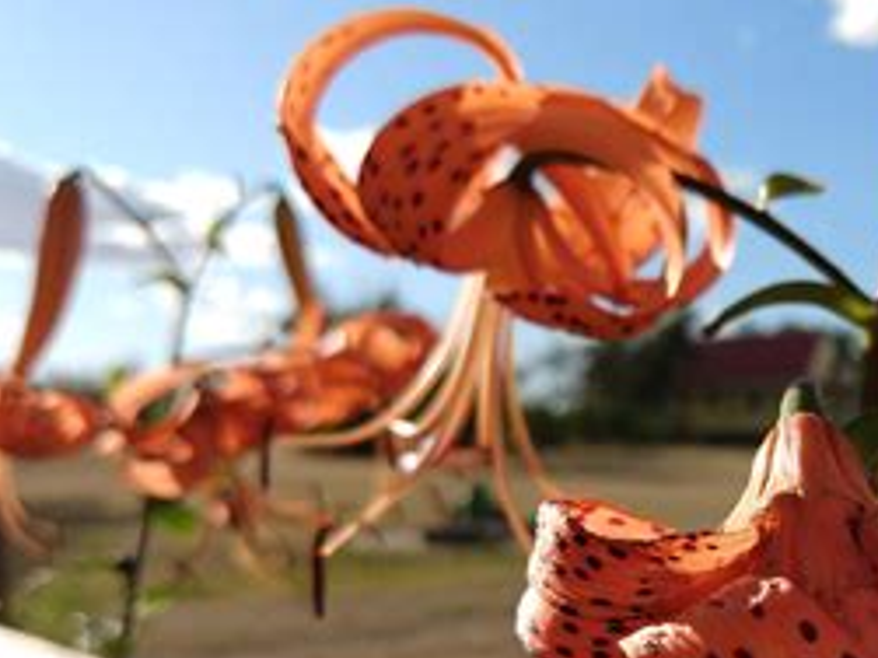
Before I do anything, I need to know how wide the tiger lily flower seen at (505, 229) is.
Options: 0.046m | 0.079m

0.079m

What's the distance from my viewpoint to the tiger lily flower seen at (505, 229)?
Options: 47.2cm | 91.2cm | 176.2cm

47.2cm

